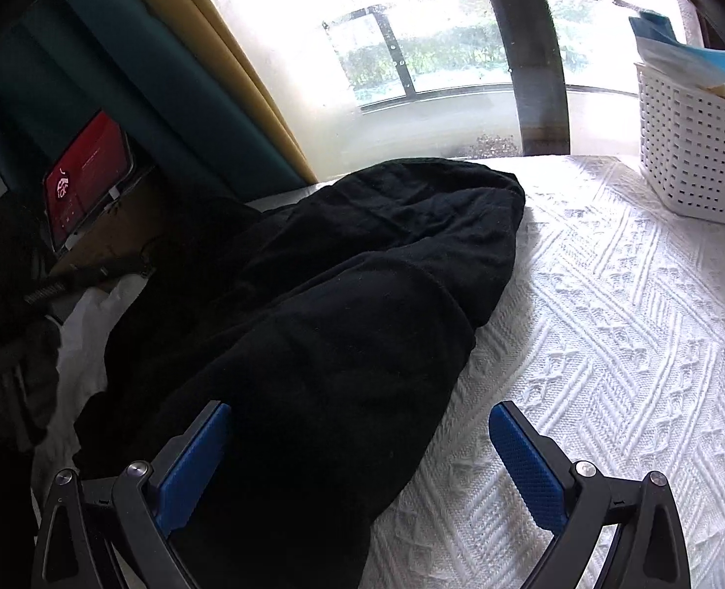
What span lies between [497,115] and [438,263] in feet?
0.948

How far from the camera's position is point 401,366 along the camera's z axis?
12.1 cm

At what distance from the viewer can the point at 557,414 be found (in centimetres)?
11.0

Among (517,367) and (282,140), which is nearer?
(517,367)

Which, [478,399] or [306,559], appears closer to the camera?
[306,559]

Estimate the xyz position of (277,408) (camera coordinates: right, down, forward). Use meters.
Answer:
(-0.032, 0.041, 0.104)

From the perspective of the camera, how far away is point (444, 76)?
0.283 m

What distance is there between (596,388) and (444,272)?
0.096 meters

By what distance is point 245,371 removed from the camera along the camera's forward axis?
0.361 feet

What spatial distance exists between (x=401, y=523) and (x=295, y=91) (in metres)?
0.397

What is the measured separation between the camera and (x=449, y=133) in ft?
1.124

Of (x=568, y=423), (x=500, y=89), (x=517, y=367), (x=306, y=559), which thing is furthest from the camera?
(x=500, y=89)

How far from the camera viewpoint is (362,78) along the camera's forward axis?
30.7 centimetres

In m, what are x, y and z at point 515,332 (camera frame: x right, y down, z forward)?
(0.081, 0.019, 0.147)

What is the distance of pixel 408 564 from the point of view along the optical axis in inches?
3.47

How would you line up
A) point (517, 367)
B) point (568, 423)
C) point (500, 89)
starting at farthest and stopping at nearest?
1. point (500, 89)
2. point (517, 367)
3. point (568, 423)

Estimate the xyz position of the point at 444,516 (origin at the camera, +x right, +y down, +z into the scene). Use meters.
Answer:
(0.035, 0.092, 0.099)

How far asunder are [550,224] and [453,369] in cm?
14.3

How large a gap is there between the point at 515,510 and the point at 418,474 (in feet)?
0.155

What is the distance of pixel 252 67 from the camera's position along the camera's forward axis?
23.5 centimetres

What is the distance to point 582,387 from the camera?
112 mm

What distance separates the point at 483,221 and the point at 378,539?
17.9cm
